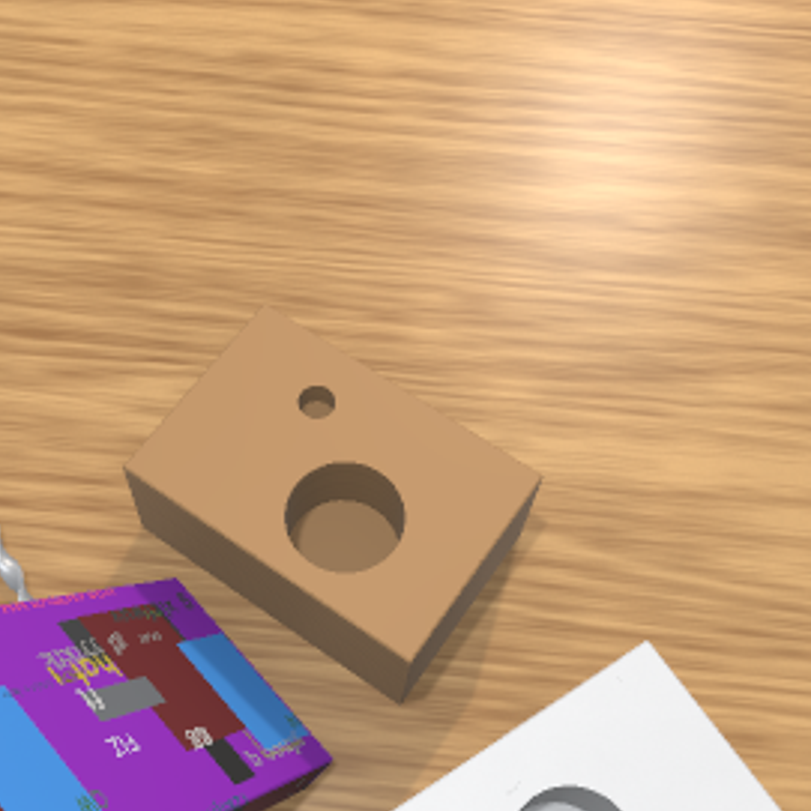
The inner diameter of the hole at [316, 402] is 0.9 cm.
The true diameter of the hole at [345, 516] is 2.8 cm.
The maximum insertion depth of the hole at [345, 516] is 2.3 cm.
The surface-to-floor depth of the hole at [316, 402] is 0.8 cm.
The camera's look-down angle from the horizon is 62 deg.
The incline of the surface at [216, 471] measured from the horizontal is 0 deg.
